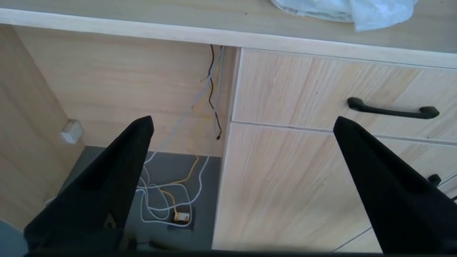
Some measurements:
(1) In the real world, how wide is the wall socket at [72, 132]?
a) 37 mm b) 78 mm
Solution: b
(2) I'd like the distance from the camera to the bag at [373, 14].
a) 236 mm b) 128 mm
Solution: a
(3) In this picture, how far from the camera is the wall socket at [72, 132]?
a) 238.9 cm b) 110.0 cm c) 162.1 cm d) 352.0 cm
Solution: b
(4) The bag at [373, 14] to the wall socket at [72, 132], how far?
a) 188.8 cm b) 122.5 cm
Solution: b
